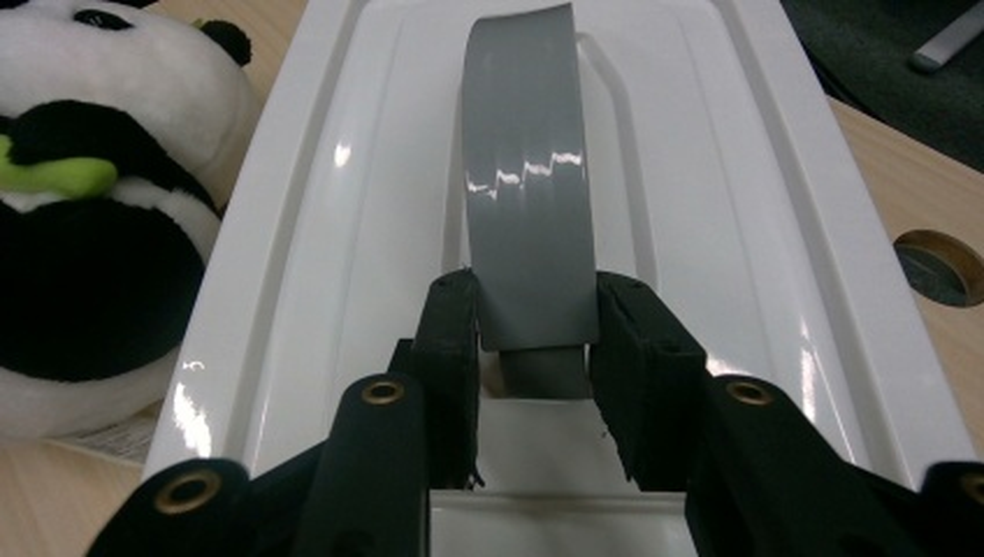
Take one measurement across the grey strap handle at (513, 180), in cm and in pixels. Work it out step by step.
True span ≈ 2.5 cm
Opposite edges: (464, 184), (584, 175)
Apparent span = sqrt((584 - 464)^2 + (184 - 175)^2) = 120 px
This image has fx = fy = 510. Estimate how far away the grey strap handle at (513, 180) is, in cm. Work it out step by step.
Distance = focal length * true span / apparent span = 510 * 2.5 / 120 = 10.6 cm
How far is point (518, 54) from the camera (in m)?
0.116
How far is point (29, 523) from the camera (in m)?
0.219
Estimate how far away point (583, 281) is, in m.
0.099
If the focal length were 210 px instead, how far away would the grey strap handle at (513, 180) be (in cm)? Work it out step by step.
Distance = focal length * true span / apparent span = 210 * 2.5 / 120 = 4.4 cm
